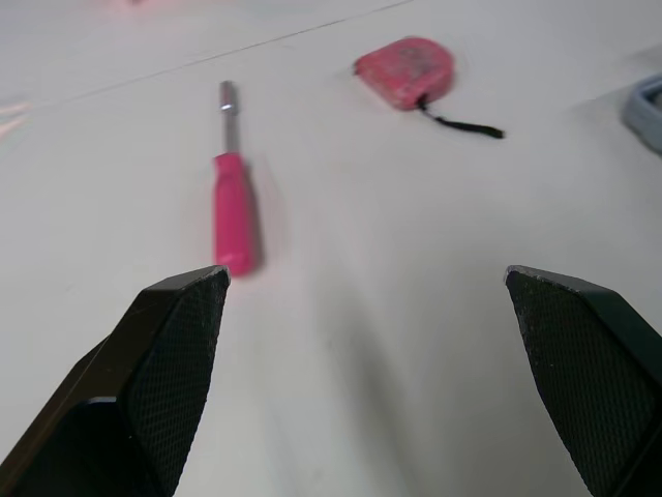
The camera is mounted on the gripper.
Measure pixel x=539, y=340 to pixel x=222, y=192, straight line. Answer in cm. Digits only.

19

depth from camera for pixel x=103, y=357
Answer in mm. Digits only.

60

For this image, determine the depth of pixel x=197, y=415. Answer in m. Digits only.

0.08

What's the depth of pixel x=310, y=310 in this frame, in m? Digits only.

0.21

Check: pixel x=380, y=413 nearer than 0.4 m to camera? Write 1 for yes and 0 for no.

1

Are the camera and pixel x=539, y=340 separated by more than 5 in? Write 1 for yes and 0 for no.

0

